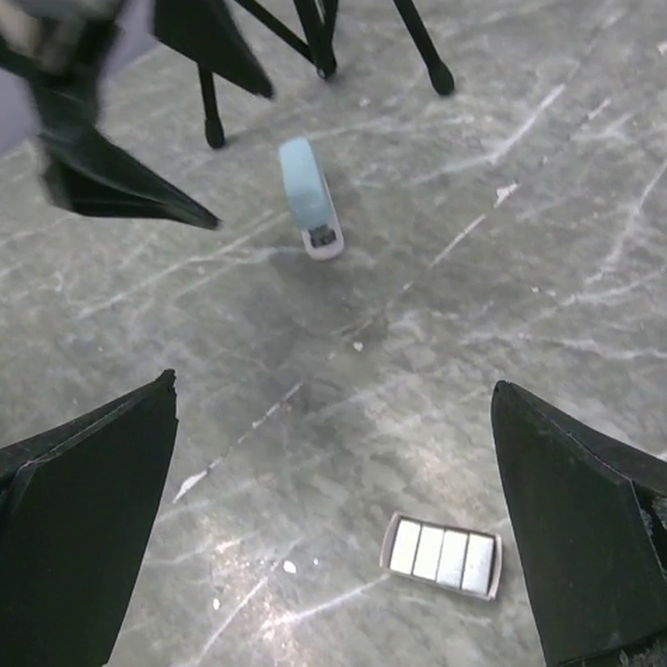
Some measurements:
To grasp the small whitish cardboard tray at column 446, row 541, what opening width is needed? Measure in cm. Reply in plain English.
The true width of the small whitish cardboard tray at column 446, row 541 is 2.9 centimetres.
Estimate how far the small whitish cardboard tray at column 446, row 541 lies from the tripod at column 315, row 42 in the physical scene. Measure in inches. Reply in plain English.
The distance of the tripod at column 315, row 42 from the small whitish cardboard tray at column 446, row 541 is about 17.2 inches.
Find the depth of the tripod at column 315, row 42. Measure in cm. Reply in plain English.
The distance from the camera to the tripod at column 315, row 42 is 50.1 centimetres.
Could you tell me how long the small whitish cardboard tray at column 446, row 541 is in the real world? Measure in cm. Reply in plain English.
The true length of the small whitish cardboard tray at column 446, row 541, not its pixel size, is 6.1 centimetres.
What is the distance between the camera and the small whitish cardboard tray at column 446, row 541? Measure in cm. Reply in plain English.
The small whitish cardboard tray at column 446, row 541 lies at roughly 28.2 centimetres from the camera.
